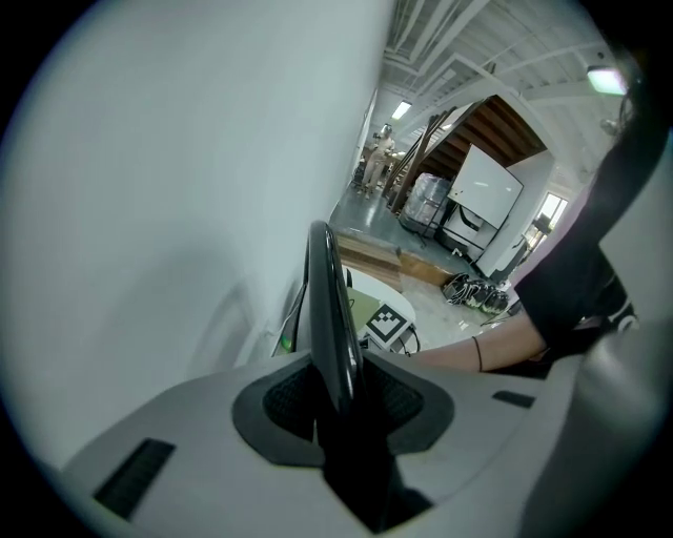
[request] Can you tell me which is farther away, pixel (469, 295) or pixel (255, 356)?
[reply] pixel (469, 295)
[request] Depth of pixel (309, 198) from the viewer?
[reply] about 29.0 inches
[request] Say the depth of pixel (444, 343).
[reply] about 56.3 inches
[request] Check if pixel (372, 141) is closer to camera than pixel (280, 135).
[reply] no
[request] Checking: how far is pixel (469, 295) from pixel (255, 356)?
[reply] about 101.7 inches
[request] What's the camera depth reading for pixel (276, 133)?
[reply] about 10.3 inches
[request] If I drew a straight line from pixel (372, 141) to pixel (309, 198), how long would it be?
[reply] about 207.3 inches
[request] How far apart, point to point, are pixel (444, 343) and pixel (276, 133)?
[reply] about 79.7 inches
